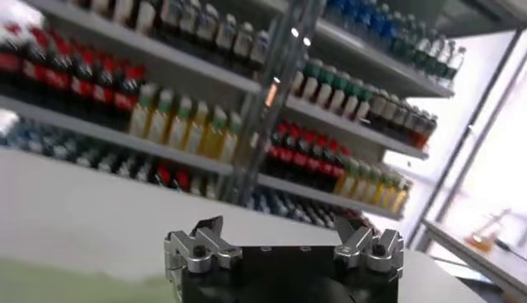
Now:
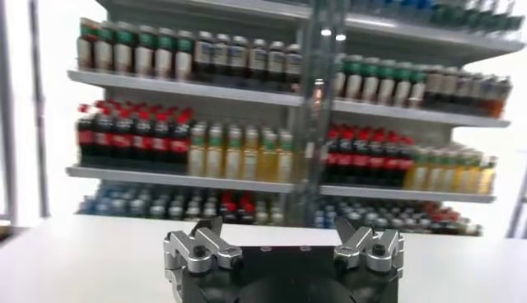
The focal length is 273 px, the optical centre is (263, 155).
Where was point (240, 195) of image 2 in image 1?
[177, 167]
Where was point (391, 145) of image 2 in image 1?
[331, 152]
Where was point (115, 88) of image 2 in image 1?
[60, 20]
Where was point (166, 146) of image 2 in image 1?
[108, 97]
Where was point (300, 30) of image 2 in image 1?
[275, 20]
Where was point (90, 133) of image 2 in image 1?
[17, 60]
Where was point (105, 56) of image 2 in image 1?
out of view
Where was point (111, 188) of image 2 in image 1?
[31, 128]
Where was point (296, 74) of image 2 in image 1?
[259, 62]
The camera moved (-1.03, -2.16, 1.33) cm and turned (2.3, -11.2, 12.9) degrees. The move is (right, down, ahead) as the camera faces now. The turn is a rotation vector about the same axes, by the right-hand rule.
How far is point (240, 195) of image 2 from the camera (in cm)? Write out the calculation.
In image 1: (177, 167)
Lens distortion: small
With the camera's turn undone = (177, 167) rotated by (-2.3, 11.2, -12.9) degrees = (238, 190)
Shift in y = 190 - 195 = -5 px, too small to triangulate
Estimated depth ≈ 128.1 cm
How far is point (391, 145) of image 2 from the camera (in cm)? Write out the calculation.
In image 1: (331, 152)
Lens distortion: small
With the camera's turn undone = (331, 152) rotated by (-2.3, 11.2, -12.9) degrees = (389, 141)
Shift in y = 141 - 145 = -4 px, too small to triangulate
Estimated depth ≈ 119.1 cm
